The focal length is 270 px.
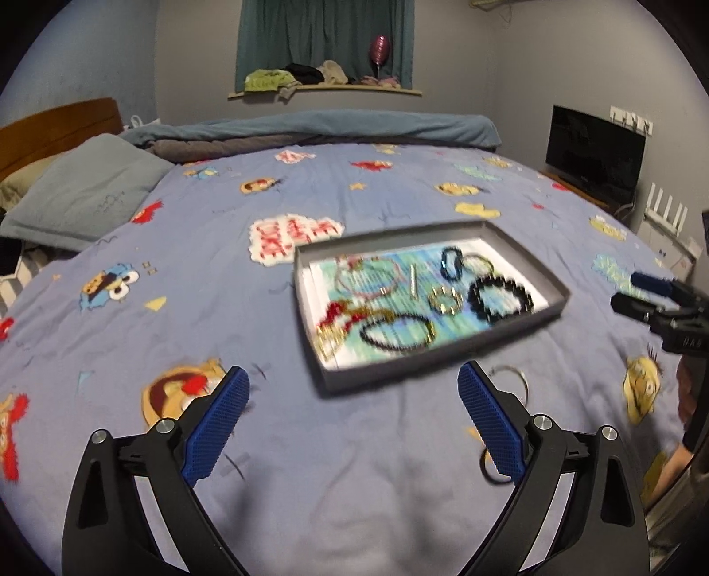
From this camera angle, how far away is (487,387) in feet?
0.286

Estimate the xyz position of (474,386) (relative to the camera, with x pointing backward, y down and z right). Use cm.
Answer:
(-9.4, 3.6, 4.6)

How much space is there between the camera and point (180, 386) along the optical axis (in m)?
0.198

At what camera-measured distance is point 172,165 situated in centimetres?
84.6

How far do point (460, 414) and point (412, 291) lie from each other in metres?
0.153

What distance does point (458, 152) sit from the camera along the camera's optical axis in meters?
1.009

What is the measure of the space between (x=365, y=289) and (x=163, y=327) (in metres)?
0.241

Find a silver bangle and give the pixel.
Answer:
[514,381]

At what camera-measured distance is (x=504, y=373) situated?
0.709 feet

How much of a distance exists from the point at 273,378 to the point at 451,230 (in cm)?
31.5

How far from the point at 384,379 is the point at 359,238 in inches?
7.64

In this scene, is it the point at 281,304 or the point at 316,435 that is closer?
the point at 316,435

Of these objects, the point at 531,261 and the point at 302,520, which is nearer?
the point at 302,520

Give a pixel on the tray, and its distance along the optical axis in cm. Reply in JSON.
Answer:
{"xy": [448, 350], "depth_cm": 21.5}

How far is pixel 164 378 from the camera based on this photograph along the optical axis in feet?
0.668

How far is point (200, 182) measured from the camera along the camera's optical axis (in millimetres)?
649

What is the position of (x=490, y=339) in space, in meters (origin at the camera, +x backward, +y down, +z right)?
(-0.230, 0.043, 0.127)

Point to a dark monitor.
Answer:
[594,155]

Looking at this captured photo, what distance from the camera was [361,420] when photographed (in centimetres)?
18.9

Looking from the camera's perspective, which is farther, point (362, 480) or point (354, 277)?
point (354, 277)
